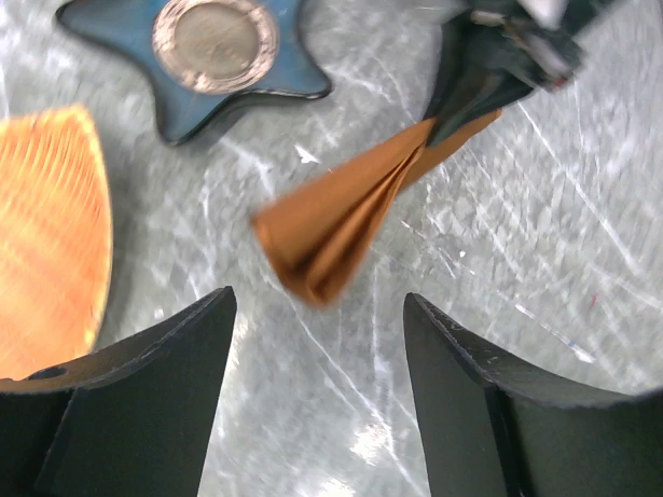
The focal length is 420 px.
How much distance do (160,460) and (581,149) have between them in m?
0.451

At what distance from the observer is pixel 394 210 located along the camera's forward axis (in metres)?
0.370

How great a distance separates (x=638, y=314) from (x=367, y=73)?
13.24 inches

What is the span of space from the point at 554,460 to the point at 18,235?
1.231 ft

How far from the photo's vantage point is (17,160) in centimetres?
30.8

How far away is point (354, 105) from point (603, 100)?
0.855ft

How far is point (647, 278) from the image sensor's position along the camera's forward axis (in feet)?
1.284

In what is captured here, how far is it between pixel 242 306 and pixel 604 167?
36.9 cm

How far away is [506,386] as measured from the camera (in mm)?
71

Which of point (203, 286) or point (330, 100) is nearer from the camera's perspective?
point (203, 286)

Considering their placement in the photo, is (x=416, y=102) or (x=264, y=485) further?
(x=416, y=102)

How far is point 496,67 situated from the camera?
7.87 inches

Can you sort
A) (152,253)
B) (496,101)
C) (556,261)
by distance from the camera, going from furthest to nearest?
(556,261)
(152,253)
(496,101)

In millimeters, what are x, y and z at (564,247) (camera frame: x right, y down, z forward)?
(215, -1, 386)

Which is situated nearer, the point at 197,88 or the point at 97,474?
the point at 97,474

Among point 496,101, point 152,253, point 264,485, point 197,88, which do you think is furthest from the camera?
point 197,88

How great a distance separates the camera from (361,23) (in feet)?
1.330

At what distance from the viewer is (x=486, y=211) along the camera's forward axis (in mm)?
383

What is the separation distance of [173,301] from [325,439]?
0.526 ft

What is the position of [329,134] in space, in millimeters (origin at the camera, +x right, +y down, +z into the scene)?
(-2, -102, 377)

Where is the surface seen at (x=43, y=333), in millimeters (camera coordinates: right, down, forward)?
(-207, 61, 302)

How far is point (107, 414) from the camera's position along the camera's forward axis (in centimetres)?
6.9

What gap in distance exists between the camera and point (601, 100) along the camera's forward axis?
425mm
